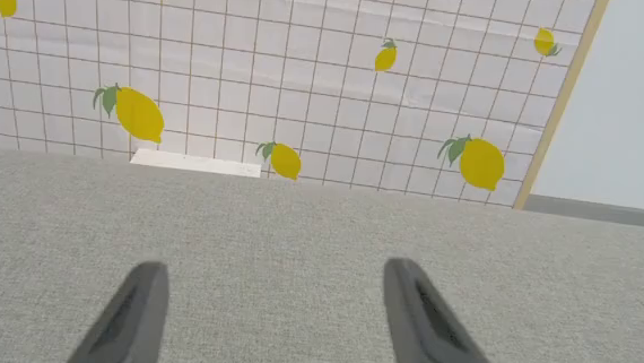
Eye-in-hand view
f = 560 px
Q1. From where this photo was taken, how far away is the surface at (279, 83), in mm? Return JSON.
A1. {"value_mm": 913}

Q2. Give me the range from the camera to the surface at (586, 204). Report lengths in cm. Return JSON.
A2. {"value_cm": 125.1}

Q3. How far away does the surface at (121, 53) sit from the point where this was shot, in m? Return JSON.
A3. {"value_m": 0.877}

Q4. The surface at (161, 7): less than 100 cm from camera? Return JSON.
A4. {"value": true}

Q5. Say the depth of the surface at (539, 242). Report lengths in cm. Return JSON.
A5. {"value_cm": 42.2}

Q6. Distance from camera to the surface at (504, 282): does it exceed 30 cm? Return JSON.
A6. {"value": true}

